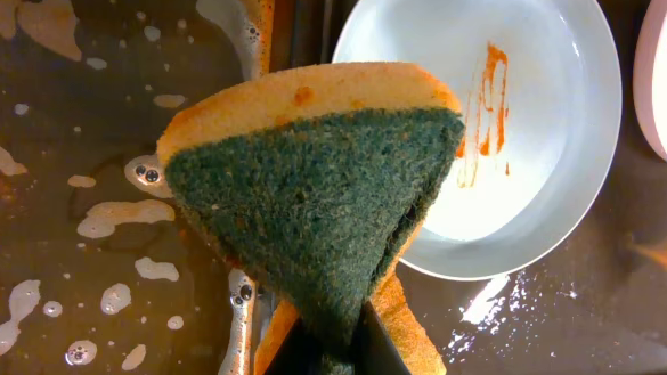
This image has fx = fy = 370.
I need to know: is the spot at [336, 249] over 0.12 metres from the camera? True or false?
False
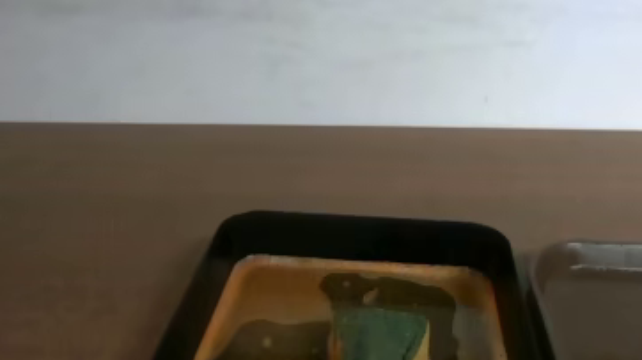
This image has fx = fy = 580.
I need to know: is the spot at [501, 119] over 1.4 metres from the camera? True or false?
False
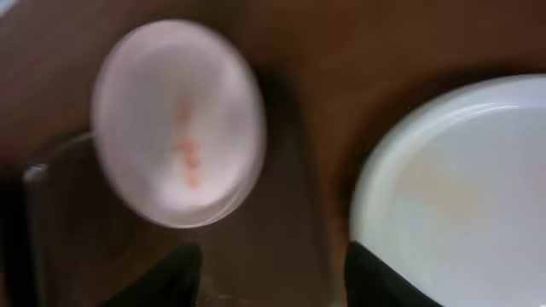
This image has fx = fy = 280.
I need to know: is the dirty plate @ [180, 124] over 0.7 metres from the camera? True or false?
False
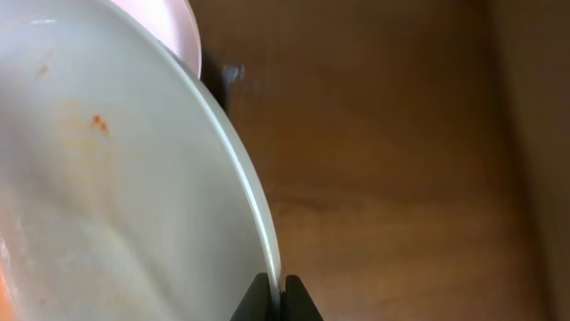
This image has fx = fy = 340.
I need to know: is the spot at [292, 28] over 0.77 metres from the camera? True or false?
False
